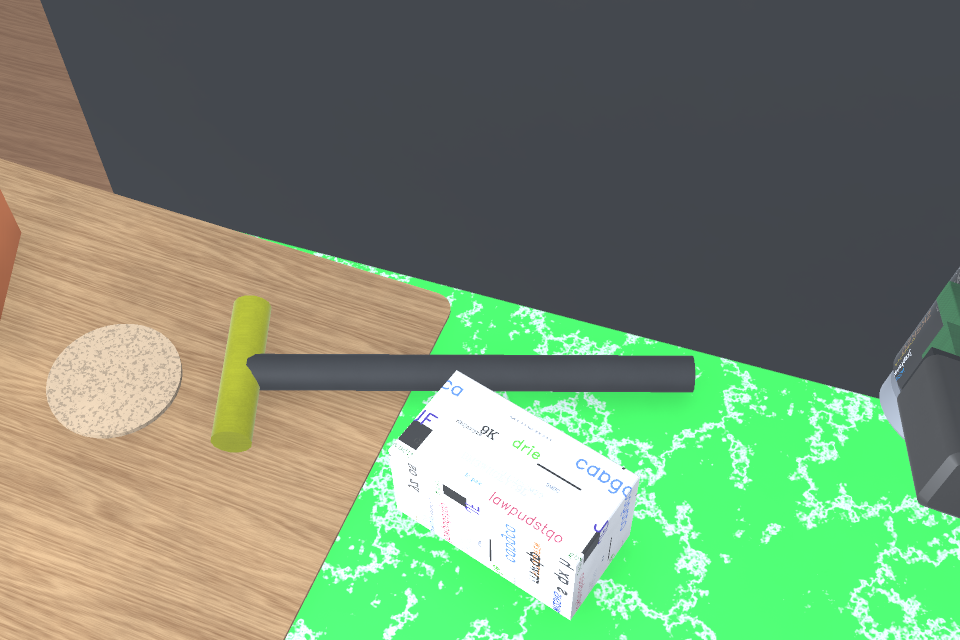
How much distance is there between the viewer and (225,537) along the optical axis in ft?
2.55

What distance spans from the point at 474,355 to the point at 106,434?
25.0cm

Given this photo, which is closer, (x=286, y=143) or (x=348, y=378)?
(x=348, y=378)

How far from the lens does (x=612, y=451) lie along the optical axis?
0.81 metres

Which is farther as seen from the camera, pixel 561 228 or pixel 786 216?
pixel 561 228

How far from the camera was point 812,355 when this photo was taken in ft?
4.50

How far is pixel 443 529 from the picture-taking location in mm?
765

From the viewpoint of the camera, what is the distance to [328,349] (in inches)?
33.90

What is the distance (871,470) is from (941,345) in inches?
12.41

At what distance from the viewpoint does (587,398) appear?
837 mm

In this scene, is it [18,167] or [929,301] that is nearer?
[18,167]

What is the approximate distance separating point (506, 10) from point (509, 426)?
20.56 inches

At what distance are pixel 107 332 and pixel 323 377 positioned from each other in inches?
6.57

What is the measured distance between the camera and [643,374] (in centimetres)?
81.6

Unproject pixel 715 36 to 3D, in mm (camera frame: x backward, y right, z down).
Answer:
(-1072, 205, -246)

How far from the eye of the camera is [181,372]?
848 mm

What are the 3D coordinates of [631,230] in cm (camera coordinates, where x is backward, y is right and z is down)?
(-130.7, 16.0, -9.5)

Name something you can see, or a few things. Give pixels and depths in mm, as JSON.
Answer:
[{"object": "coaster", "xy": [114, 381], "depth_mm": 844}, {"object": "hammer", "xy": [411, 373], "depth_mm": 820}]
